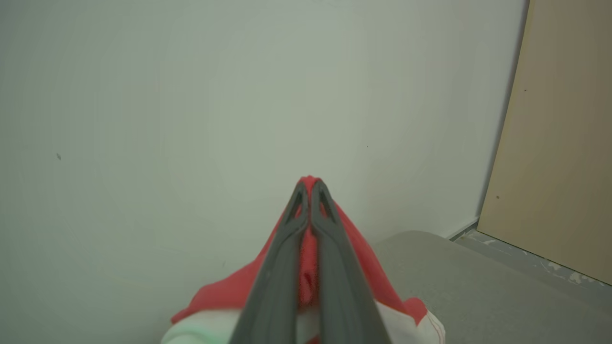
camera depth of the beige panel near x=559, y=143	83.2 cm
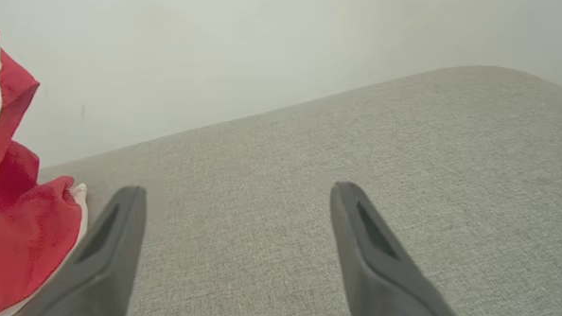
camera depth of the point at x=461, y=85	47.1 cm
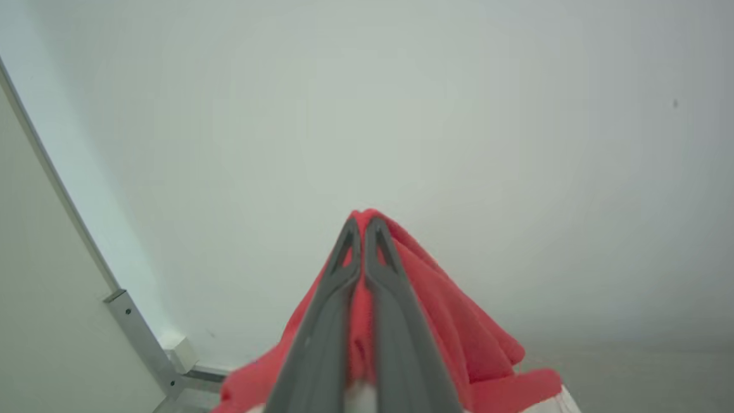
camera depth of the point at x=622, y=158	38.8 cm
